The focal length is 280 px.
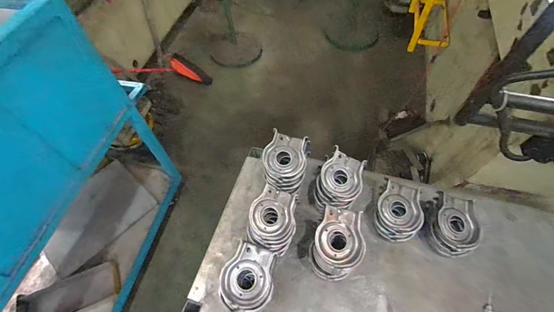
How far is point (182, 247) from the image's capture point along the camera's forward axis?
5.029 ft

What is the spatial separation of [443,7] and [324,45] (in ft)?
2.615

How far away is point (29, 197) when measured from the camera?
74.0 centimetres

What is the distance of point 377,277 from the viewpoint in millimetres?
663

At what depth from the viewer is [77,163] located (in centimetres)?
86.3

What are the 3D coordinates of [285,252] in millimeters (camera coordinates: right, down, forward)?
(21, 246, 706)

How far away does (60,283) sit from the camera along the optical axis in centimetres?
119.6

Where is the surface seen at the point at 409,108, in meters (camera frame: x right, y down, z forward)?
(0.796, -0.284, 1.662)

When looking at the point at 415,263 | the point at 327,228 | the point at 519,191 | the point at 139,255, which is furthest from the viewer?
the point at 139,255

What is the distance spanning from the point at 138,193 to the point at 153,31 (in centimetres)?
133.5

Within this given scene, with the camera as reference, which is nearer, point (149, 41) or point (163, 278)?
point (163, 278)

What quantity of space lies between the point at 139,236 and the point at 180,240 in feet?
0.839

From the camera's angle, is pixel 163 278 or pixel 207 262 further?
pixel 163 278

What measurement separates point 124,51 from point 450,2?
2025mm

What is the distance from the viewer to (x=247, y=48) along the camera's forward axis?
2333 millimetres

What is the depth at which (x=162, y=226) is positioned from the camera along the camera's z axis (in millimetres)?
1466

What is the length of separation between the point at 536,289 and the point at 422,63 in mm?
1334

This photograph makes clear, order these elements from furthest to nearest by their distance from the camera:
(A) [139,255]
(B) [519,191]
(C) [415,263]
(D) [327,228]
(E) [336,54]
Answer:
(E) [336,54], (A) [139,255], (B) [519,191], (C) [415,263], (D) [327,228]

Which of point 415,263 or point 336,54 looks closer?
point 415,263

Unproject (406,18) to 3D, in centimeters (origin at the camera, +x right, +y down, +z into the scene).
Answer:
(98.6, -104.1, 209.7)

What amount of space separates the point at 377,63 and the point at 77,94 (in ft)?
5.474

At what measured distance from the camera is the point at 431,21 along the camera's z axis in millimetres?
1706

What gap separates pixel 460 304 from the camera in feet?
2.066
